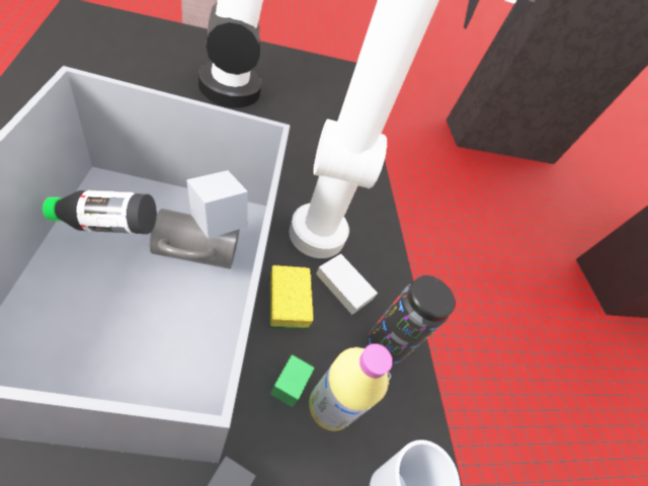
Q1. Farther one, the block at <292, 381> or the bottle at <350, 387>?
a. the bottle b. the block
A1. b

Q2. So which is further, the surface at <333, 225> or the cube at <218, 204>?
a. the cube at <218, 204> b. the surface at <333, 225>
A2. b

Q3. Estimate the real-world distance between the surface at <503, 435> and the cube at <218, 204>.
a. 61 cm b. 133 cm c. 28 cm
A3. b

